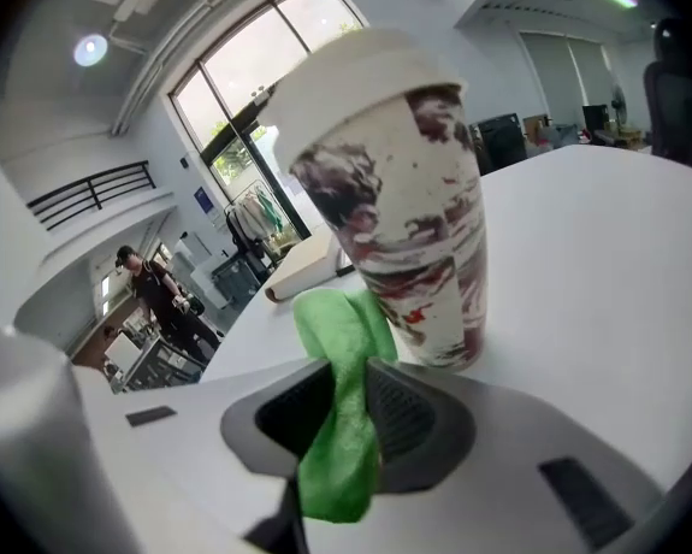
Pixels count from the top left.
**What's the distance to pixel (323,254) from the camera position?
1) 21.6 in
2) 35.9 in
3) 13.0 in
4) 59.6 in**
3) 13.0 in

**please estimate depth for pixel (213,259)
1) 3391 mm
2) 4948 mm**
1) 3391 mm

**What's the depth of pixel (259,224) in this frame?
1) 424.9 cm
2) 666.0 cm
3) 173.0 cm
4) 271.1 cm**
4) 271.1 cm

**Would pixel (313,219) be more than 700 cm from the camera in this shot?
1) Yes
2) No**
2) No

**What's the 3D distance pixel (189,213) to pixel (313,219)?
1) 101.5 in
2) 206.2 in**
1) 101.5 in

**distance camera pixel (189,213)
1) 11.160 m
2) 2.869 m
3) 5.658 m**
2) 2.869 m

